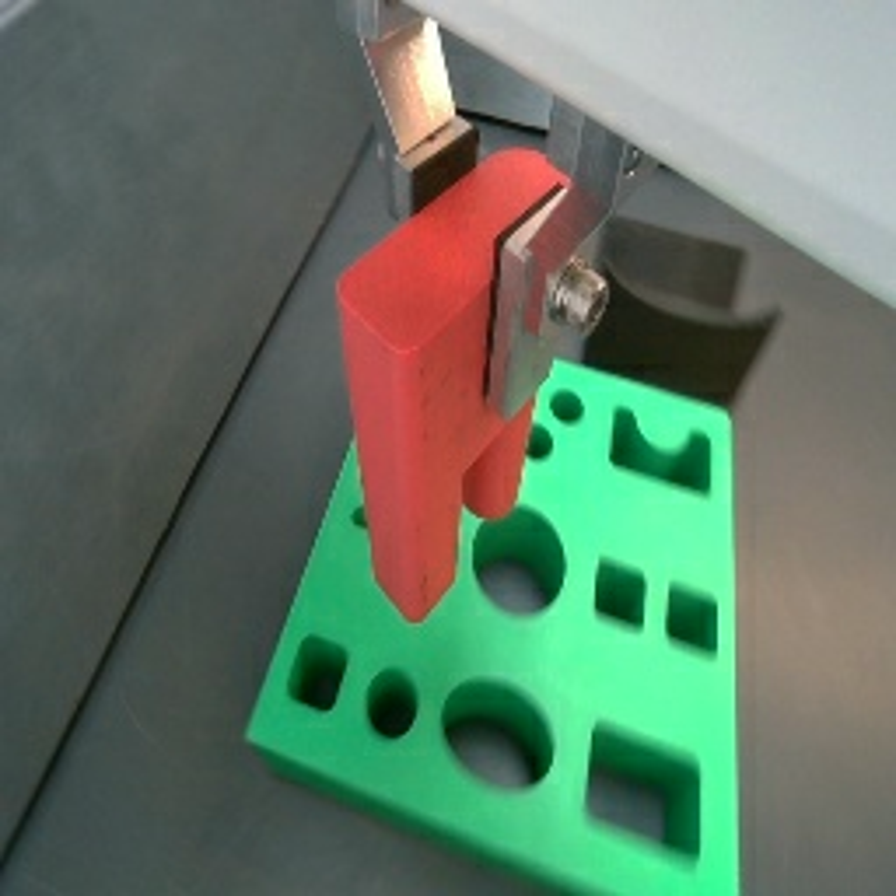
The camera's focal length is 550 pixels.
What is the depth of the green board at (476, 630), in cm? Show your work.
Physical size ≈ 23.7 cm
Edge pixels: (285, 630), (733, 630)
Size in pixels = 733 - 285 = 448 px
Distance from the camera = focal length * physical size / size in pixels = 550 * 23.7 / 448 = 29.1 cm
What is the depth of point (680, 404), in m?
0.358
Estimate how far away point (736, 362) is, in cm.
39.6
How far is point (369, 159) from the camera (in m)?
0.558
